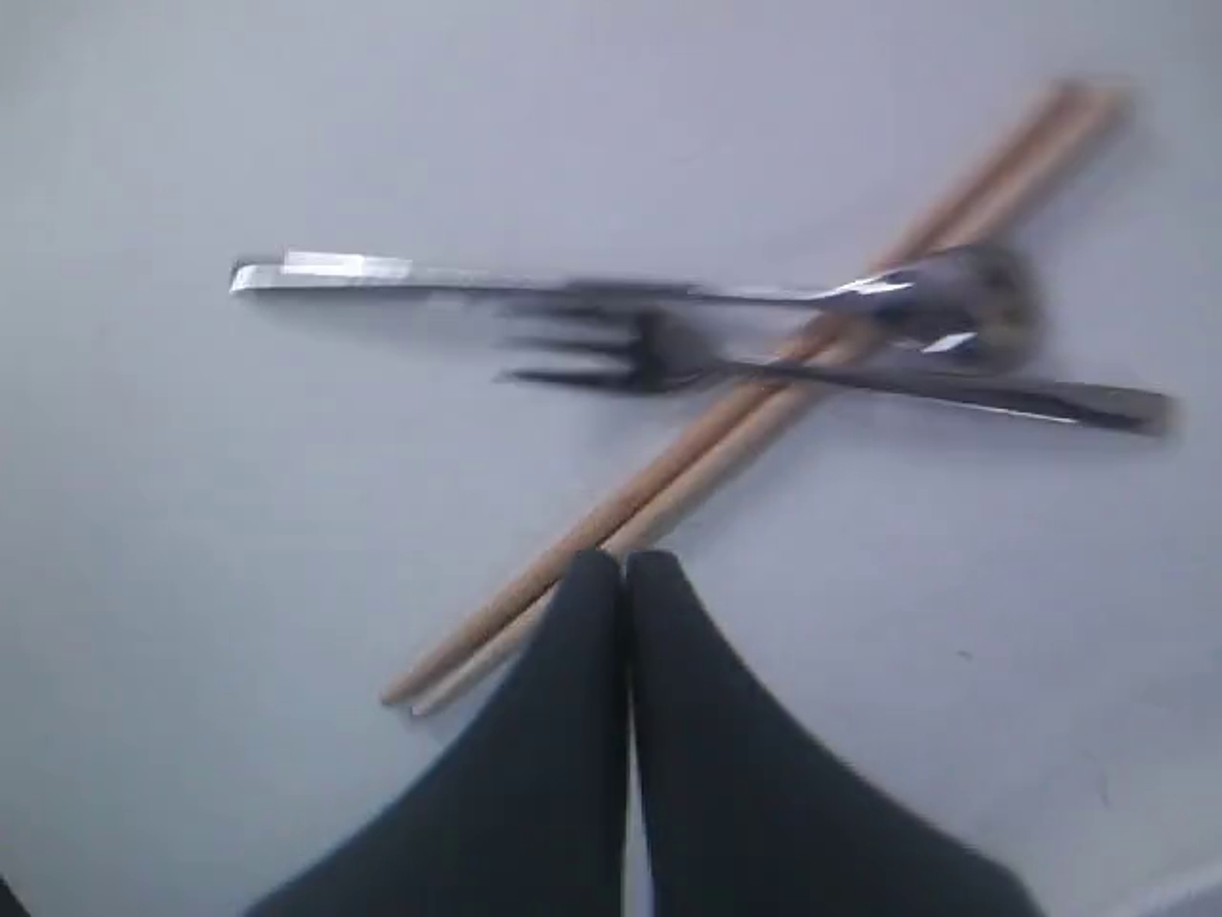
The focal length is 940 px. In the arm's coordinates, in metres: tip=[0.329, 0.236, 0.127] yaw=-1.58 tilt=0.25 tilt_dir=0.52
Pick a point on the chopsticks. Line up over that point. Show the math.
Chopsticks: pixel (764, 409)
Spot straight below the gripper: (659, 472)
Error right in the picture ≈ 0.026 m
Error up in the picture ≈ 0.017 m
Picture right, in the arm's axes = (cos(yaw), sin(yaw)) = (cos(-1.58), sin(-1.58)) = (-0.009, -1.000)
Picture up, in the arm's axes = (-sin(yaw), cos(yaw)) = (1.000, -0.009)
Move = error right · picture right + error up · picture up = 0.026 · (-0.009, -1.000) + 0.017 · (1.000, -0.009) = (0.017, -0.026) m
Goal = tip + move = (0.329, 0.236) + (0.017, -0.026) = (0.346, 0.210) m
Length of the move = √(0.017² + (-0.026)²) = 0.031 m
Lined up to begin with (within 0.02 m)? 0.031 ≥ 0.02, so no
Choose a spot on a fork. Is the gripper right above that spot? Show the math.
Fork: pixel (631, 352)
Spot straight below the gripper: (659, 472)
Error right in the picture ≈ -0.009 m
Error up in the picture ≈ 0.031 m
Picture right, in the arm's axes = (cos(yaw), sin(yaw)) = (cos(-1.58), sin(-1.58)) = (-0.009, -1.000)
Picture up, in the arm's axes = (-sin(yaw), cos(yaw)) = (1.000, -0.009)
Move = error right · picture right + error up · picture up = -0.009 · (-0.009, -1.000) + 0.031 · (1.000, -0.009) = (0.031, 0.009) m
Goal = tip + move = (0.329, 0.236) + (0.031, 0.009) = (0.360, 0.245) m
Length of the move = √(0.031² + 0.009²) = 0.032 m
Lined up (within 0.02 m)? 0.032 ≥ 0.02, so no
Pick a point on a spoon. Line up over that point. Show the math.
Spoon: pixel (965, 308)
Spot straight below the gripper: (659, 472)
Error right in the picture ≈ 0.074 m
Error up in the picture ≈ 0.044 m
Picture right, in the arm's axes = (cos(yaw), sin(yaw)) = (cos(-1.58), sin(-1.58)) = (-0.009, -1.000)
Picture up, in the arm's axes = (-sin(yaw), cos(yaw)) = (1.000, -0.009)
Move = error right · picture right + error up · picture up = 0.074 · (-0.009, -1.000) + 0.044 · (1.000, -0.009) = (0.043, -0.074) m
Goal = tip + move = (0.329, 0.236) + (0.043, -0.074) = (0.372, 0.162) m
Length of the move = √(0.043² + (-0.074)²) = 0.086 m
Lined up to begin with (within 0.02 m)? 0.086 ≥ 0.02, so no
